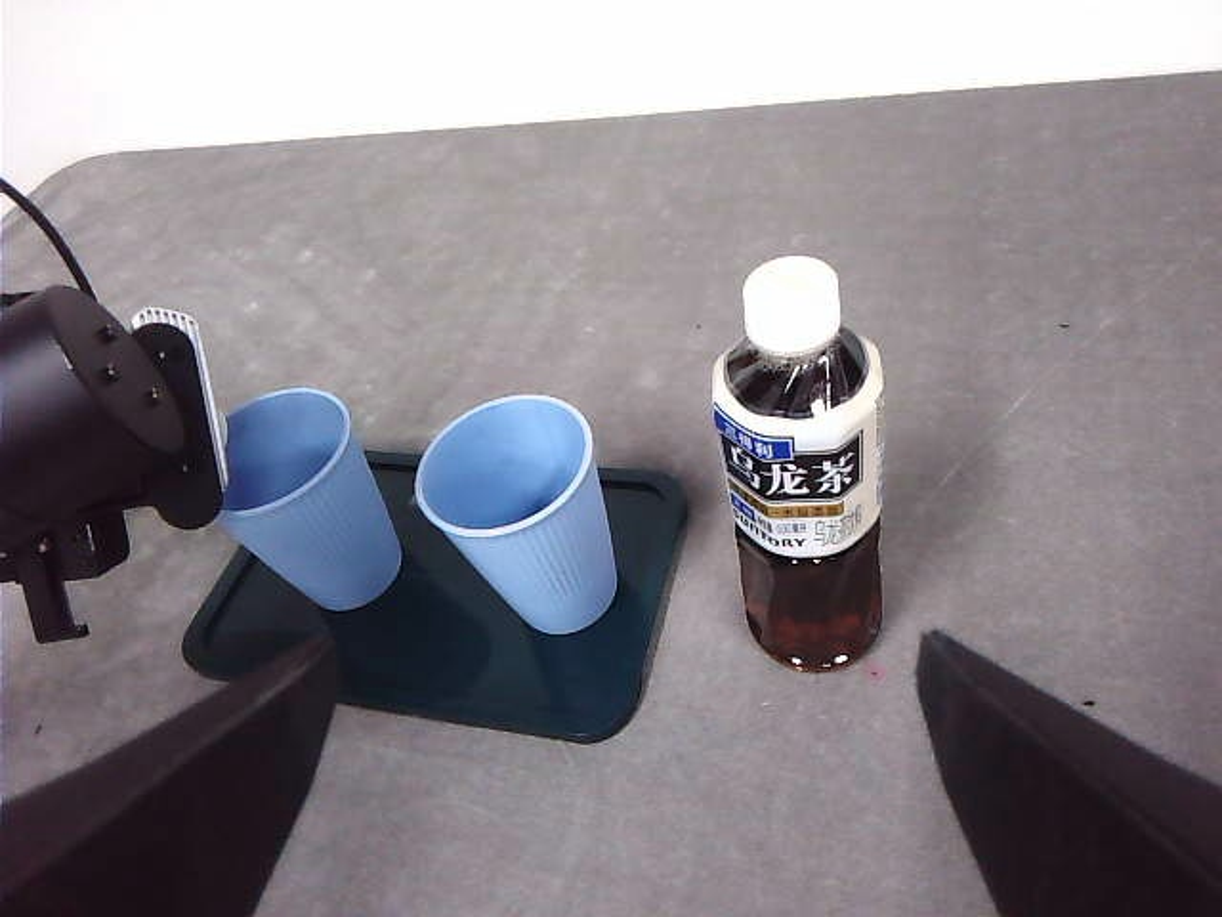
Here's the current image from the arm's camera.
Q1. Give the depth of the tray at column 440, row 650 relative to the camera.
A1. 44.7 centimeters

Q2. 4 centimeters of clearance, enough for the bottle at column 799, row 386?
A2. No

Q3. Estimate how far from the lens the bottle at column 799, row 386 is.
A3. 27.9 centimeters

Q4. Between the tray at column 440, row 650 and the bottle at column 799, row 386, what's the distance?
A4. 25.8 centimeters

